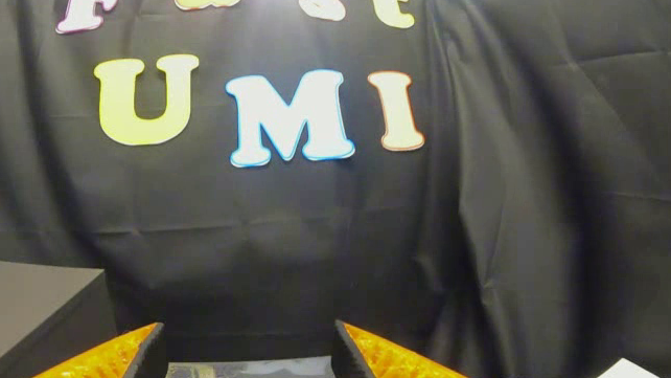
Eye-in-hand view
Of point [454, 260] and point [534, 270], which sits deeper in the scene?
Point [454, 260] is the more distant one.
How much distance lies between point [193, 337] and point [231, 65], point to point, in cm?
Approximately 98.6 centimeters.
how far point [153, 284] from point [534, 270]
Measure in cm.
It's about 109.2 centimeters.
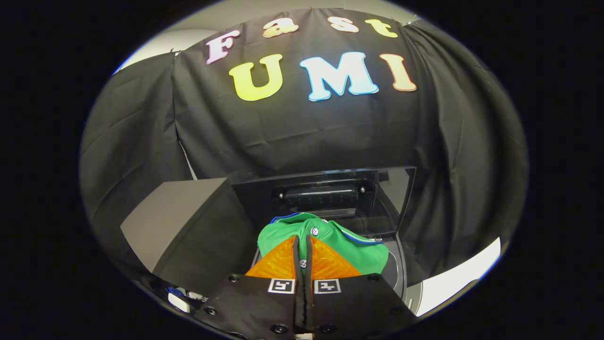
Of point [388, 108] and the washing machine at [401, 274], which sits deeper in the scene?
Point [388, 108] is the more distant one.
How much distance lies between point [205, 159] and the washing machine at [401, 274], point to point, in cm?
Approximately 117.8 centimeters.
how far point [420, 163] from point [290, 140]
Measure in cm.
It's about 81.1 centimeters.
